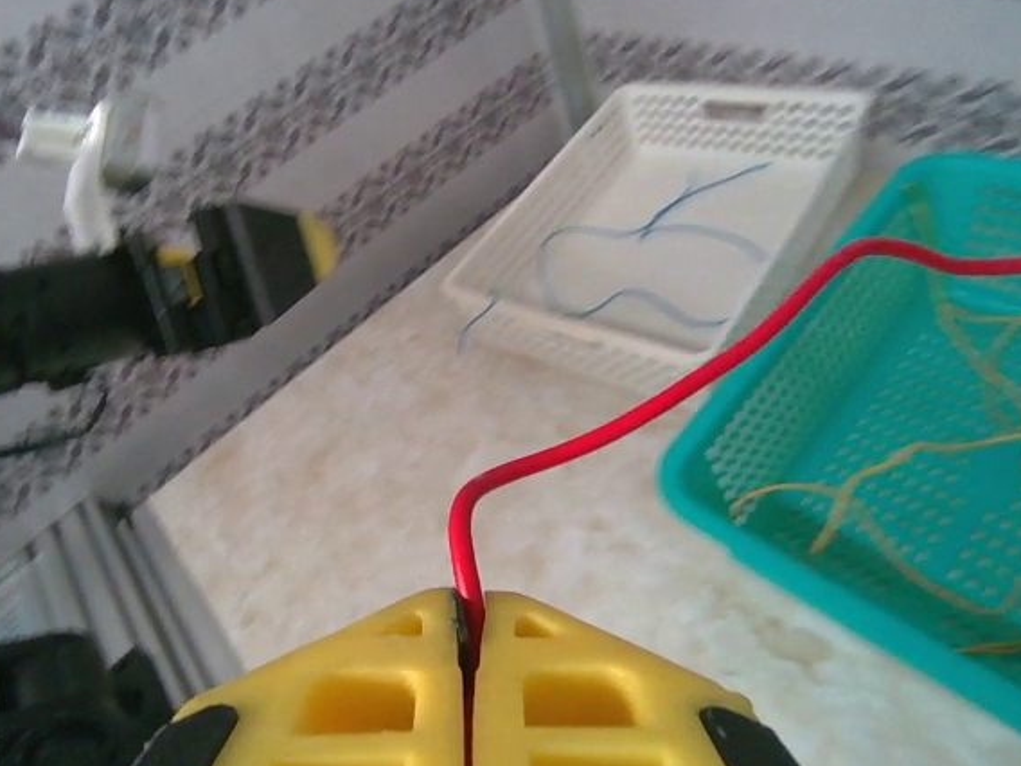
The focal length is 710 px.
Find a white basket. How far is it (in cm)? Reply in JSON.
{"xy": [656, 139], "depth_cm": 77.4}
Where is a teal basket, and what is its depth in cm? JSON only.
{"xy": [865, 380], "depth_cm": 51.3}
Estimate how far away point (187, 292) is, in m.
0.32
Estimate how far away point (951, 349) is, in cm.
50.9
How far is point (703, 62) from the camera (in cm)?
73.1
